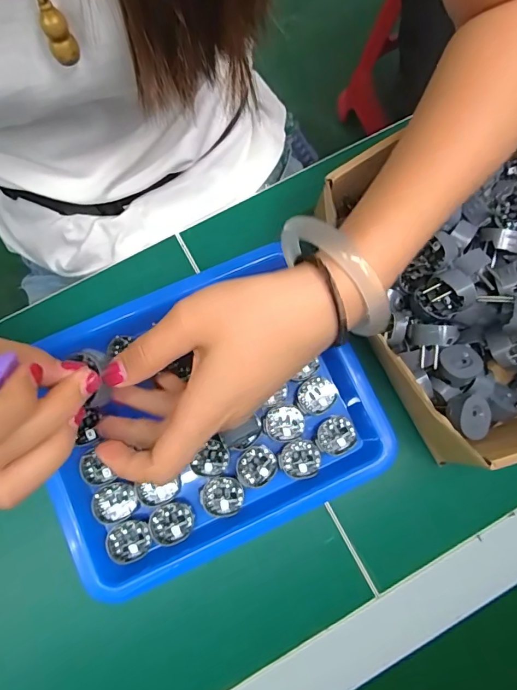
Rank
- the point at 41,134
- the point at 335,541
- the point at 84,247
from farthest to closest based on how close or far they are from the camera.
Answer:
the point at 84,247, the point at 335,541, the point at 41,134

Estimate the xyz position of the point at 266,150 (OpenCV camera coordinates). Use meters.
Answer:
(0.007, -0.172, 0.380)

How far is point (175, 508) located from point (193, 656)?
9.4 cm

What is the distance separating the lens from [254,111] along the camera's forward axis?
1.223 ft

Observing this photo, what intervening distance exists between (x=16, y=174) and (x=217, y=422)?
0.239 m

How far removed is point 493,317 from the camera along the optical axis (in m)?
0.288

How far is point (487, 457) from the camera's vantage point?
239 mm

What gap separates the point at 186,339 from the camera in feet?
0.614

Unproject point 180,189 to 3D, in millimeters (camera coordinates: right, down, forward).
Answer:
(-62, -124, 343)

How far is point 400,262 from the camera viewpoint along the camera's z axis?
206 mm

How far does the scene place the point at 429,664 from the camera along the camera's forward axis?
85.3 cm

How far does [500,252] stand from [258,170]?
0.679 ft

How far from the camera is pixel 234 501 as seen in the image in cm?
28.7

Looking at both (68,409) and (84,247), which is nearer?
(68,409)

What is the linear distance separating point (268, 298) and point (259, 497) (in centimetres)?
16.1

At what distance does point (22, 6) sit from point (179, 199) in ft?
0.602

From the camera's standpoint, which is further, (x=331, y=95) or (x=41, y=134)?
(x=331, y=95)

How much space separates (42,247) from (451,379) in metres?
0.349

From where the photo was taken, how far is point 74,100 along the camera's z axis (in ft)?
0.686

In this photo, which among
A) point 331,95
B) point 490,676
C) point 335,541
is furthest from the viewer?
point 331,95

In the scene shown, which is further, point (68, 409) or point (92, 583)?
point (92, 583)

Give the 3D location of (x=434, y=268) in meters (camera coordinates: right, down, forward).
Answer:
(0.117, -0.050, 0.285)

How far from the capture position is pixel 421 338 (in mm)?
284
